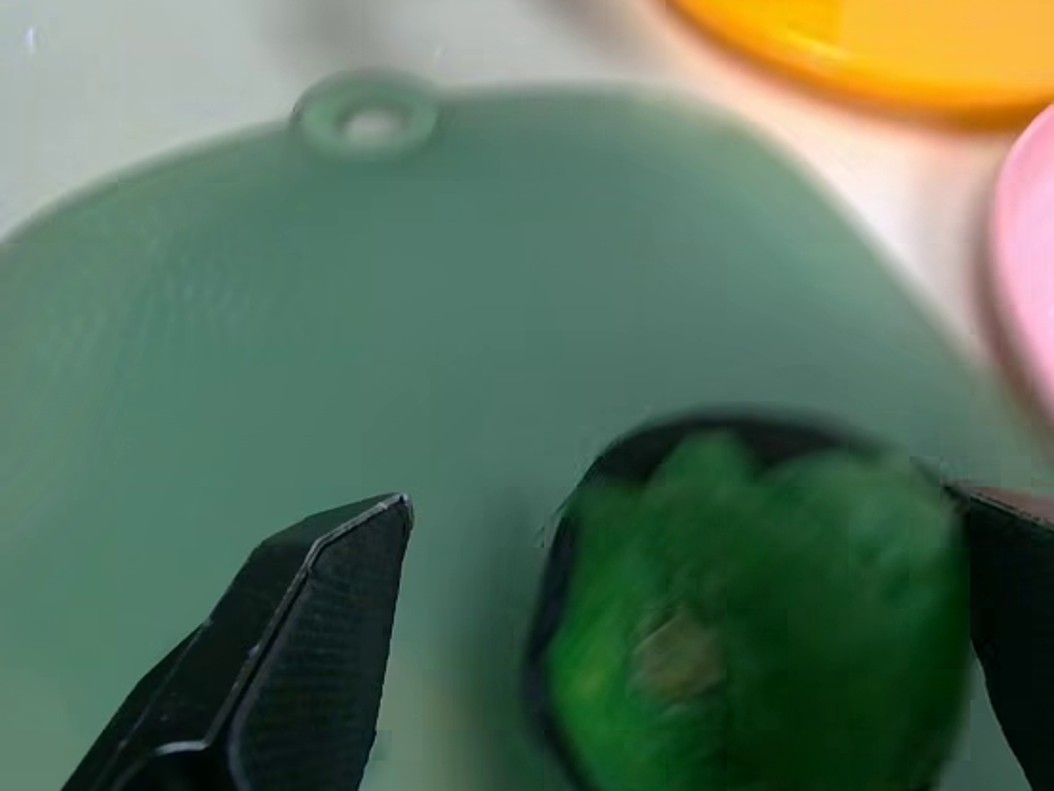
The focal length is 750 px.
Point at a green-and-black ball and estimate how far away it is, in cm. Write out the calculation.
Position in the image: (746, 637)
Edge pixels: (555, 619), (970, 679)
Apparent span = sqrt((970 - 555)**2 + (679 - 619)**2) = 419 px
Real span ~ 5.0 cm
Distance from the camera = focal length * real span / apparent span = 750 * 5.0 / 419 = 8.9 cm
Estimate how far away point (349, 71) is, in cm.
21.2
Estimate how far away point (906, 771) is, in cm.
8.3
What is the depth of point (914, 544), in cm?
8.9
